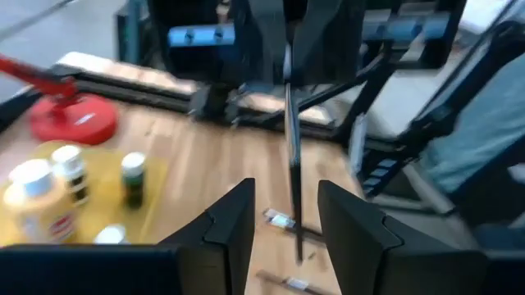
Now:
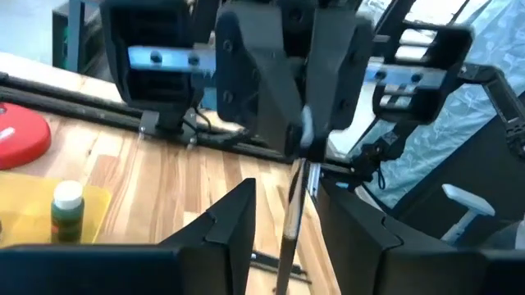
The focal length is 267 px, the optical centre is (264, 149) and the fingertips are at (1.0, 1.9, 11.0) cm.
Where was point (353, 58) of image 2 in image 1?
[349, 16]
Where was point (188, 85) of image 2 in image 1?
[217, 58]
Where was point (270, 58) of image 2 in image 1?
[270, 21]
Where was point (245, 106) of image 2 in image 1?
[259, 67]
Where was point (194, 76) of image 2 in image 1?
[220, 49]
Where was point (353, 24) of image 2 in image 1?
out of view
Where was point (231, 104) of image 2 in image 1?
[249, 67]
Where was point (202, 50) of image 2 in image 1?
[224, 24]
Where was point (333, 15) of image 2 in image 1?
out of view
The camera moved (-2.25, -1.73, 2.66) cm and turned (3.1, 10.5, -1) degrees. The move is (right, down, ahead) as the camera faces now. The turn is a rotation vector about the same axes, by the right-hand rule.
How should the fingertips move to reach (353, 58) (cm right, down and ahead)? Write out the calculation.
Same point in image 1: (349, 16)
Lens distortion: small
Corrected for the turn = (349, 16) rotated by (-3.1, -10.5, 1) degrees = (298, 39)
Shift in x = 298 - 353 = -55 px
Pixels from centre = 298 - 264 = 34 px
Depth = (focal length * move right - pixels from centre * move ahead) / shift = (267 * (-2.25) - 34 * 2.66) / (-55) = (-600.75 - 90.44) / (-55) = -691.19 / (-55) = 12.6 cm
Right of the camera = (x - centre x) * depth / focal length = (353 - 264) * 12.6 / 267 = 4.2 cm
Down from the camera = (y - centre y) * depth / focal length = (58 - 149) * 12.6 / 267 = -4.3 cm
From the fingertips = (right, down, depth) - fingertips = (4.2, -4.3, 12.6) - (1.0, 1.9, 11.0) = (3.2, -6.2, 1.6) cm
Between the fingers? no
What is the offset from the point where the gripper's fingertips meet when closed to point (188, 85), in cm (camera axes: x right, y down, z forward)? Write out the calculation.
Same point in image 1: (217, 58)
Lens distortion: small
Corrected for the turn = (217, 58) rotated by (-3.1, -10.5, 1) degrees = (167, 69)
Shift in x = 167 - 188 = -21 px
Pixels from centre = 167 - 264 = -97 px
Depth = (focal length * move right - pixels from centre * move ahead) / shift = (267 * (-2.25) - (-97) * 2.66) / (-21) = (-600.75 - (-258.02)) / (-21) = -342.73 / (-21) = 16.3 cm
Right of the camera = (x - centre x) * depth / focal length = (188 - 264) * 16.3 / 267 = -4.6 cm
Down from the camera = (y - centre y) * depth / focal length = (85 - 149) * 16.3 / 267 = -3.9 cm
From the fingertips = (right, down, depth) - fingertips = (-4.6, -3.9, 16.3) - (1.0, 1.9, 11.0) = (-5.6, -5.8, 5.3) cm
Between the fingers? no
